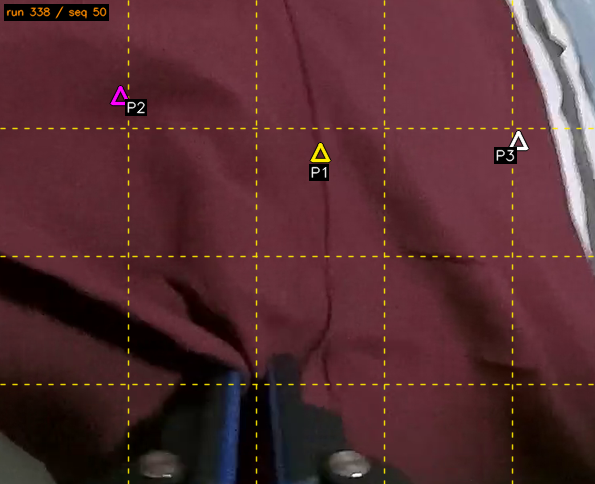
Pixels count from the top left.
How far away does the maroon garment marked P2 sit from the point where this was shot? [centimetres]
Maybe 12.4 centimetres.
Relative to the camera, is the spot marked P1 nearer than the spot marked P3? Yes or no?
Yes.
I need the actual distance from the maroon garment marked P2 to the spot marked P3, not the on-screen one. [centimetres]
Somewhere around 21.8 centimetres.
